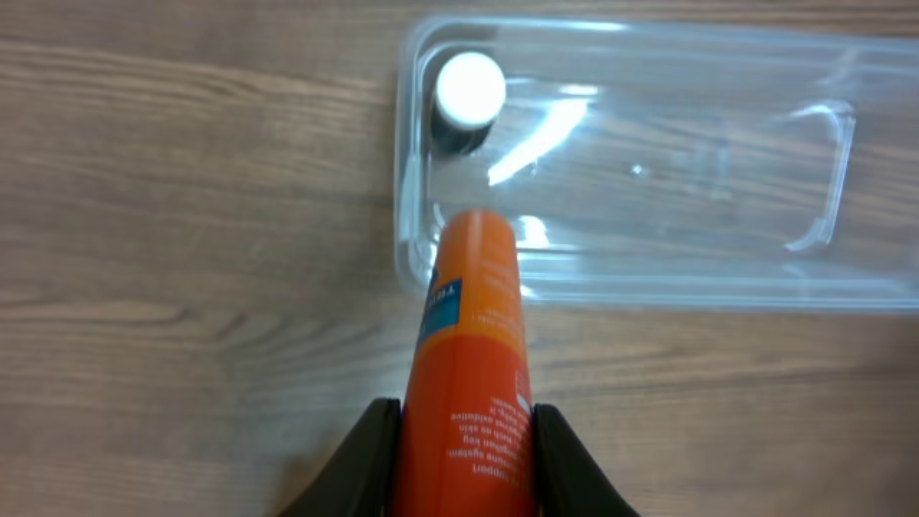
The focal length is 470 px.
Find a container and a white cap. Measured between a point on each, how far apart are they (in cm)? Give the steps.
Container: at (694, 164), depth: about 32.2 cm
White cap: at (470, 92), depth: about 19.4 cm
Gap in the image plane: about 15.8 cm
Depth gap = 32.2 - 19.4 = 12.8 cm
Straight-line distance = sqrt(gap in the image plane^2 + depth gap^2) = sqrt(15.8^2 + 12.8^2) = 20.3 cm
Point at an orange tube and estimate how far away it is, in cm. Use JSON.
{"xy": [464, 471], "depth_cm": 6.8}
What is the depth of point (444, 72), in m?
0.19
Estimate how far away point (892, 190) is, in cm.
33.5
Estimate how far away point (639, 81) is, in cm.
30.9
